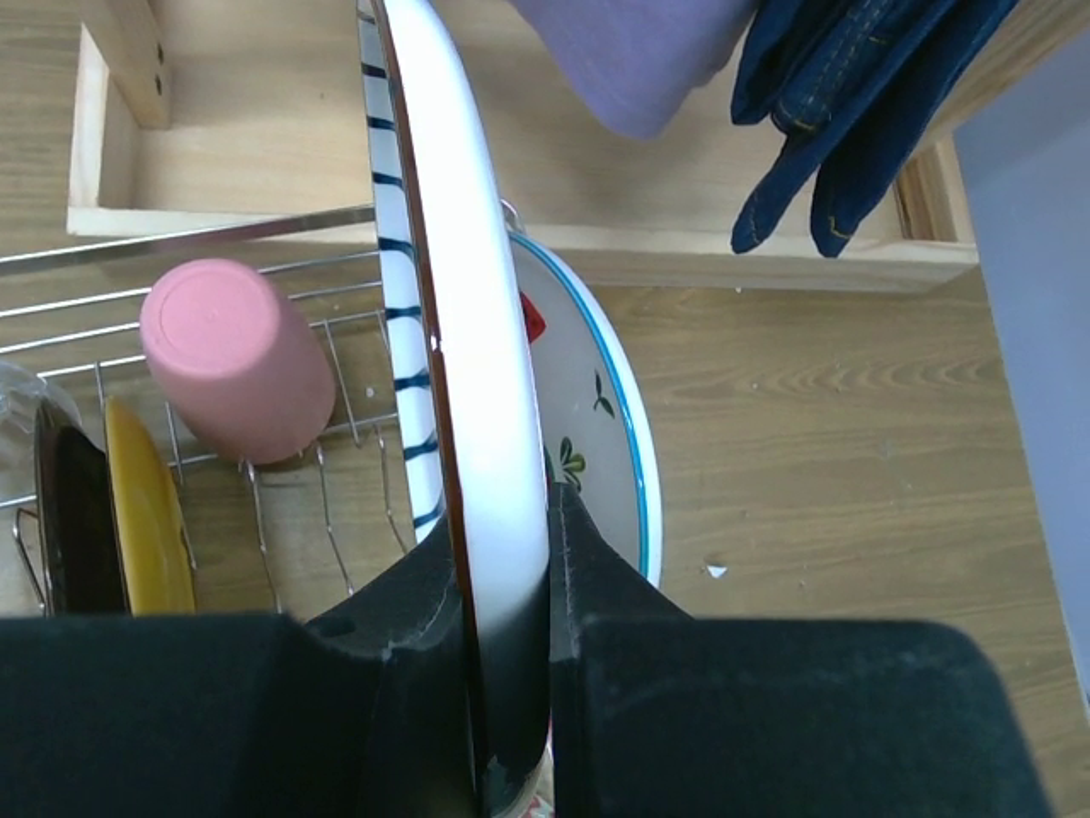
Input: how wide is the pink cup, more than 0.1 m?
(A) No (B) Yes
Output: (A)
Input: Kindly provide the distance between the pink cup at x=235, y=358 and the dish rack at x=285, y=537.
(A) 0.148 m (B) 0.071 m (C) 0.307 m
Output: (A)
